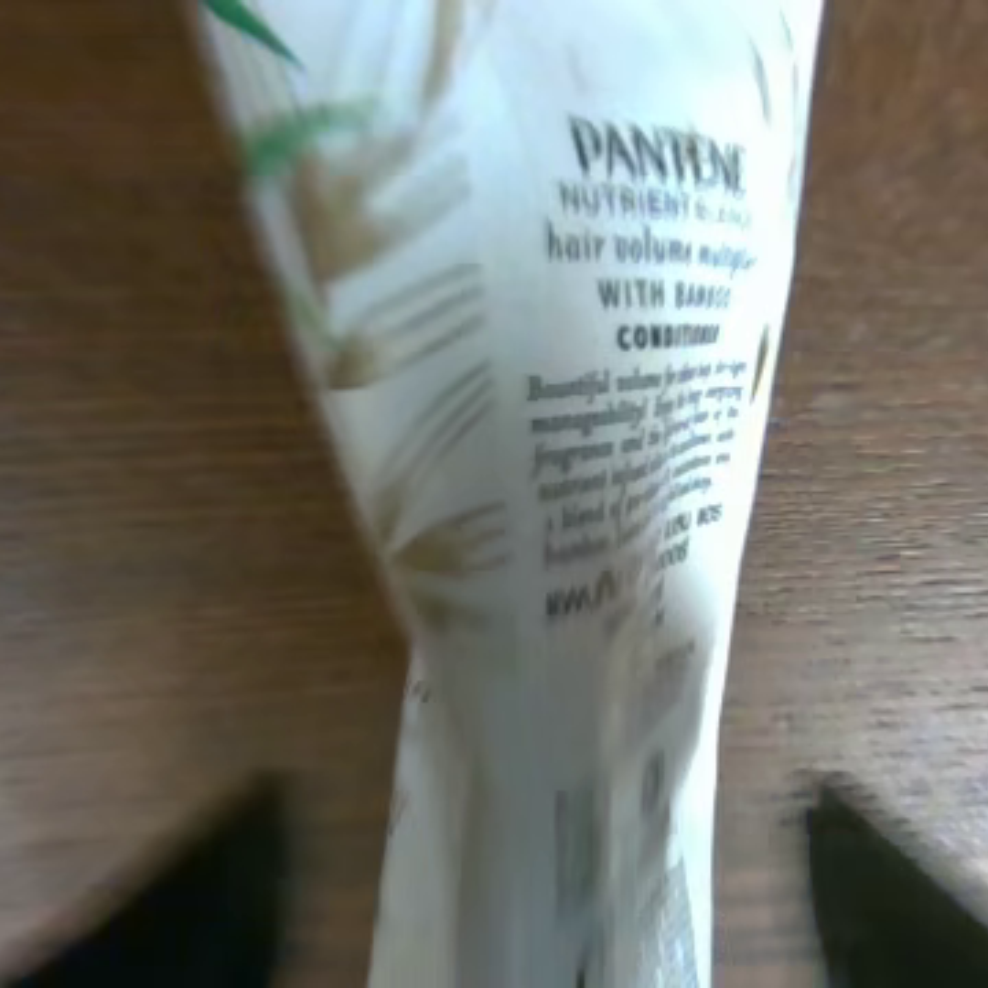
> What is the separation between the fingertips and the tube near [522, 155]?
(1) 10.9 cm (2) 6.6 cm
(2)
